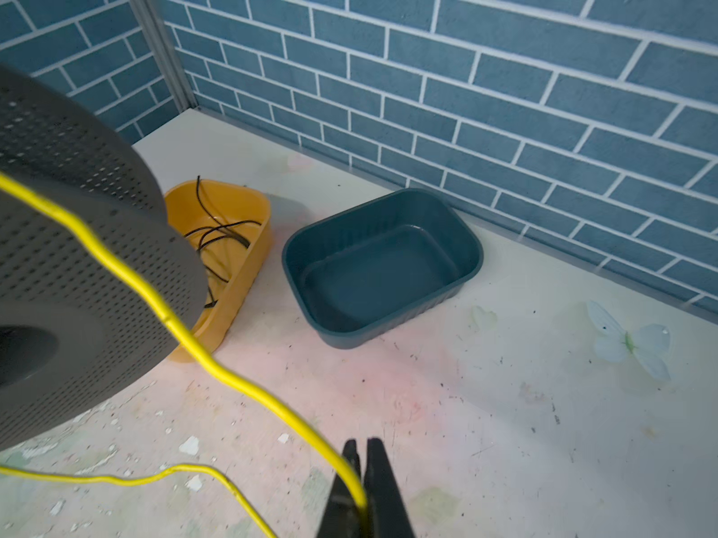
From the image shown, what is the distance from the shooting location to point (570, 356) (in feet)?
1.26

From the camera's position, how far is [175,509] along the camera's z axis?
0.29 meters

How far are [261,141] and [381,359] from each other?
1.585 feet

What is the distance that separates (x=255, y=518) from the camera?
287 mm

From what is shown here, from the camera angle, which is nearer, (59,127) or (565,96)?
(59,127)

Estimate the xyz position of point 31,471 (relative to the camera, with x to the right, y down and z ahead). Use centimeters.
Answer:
(-34.2, 19.8, 30.9)

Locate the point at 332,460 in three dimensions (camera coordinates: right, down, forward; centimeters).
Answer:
(-0.7, 4.4, 7.3)

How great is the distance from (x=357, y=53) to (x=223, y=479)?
1.777ft

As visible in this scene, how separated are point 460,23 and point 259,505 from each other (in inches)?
21.51

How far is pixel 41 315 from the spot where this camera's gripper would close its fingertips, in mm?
144

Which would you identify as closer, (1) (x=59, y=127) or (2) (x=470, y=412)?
(1) (x=59, y=127)

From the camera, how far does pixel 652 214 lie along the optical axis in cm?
39.8

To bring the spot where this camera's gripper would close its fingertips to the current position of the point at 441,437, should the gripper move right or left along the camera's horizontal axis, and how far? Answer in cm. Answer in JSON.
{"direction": "right", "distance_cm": 9.2}

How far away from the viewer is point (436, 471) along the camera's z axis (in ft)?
1.02

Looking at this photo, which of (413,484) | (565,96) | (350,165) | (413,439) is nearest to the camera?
(413,484)

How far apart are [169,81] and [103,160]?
688 mm

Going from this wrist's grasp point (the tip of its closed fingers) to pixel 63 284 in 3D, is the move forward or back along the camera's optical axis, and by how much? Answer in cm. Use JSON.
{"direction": "forward", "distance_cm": 3.3}

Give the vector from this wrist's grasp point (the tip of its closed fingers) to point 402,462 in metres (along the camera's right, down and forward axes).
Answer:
(0.047, 0.139, 0.224)

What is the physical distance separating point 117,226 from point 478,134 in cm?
45.3

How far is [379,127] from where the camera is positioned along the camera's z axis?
0.53 metres

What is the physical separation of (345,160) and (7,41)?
0.53 m

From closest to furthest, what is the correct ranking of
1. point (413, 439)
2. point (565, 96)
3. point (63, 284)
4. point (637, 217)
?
point (63, 284), point (413, 439), point (565, 96), point (637, 217)

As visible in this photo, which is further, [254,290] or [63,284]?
[254,290]

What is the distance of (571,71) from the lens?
0.35 m

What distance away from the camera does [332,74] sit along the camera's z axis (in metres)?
0.51

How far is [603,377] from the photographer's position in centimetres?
36.9

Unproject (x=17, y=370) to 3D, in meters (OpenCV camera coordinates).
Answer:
(-0.170, 0.047, 0.150)
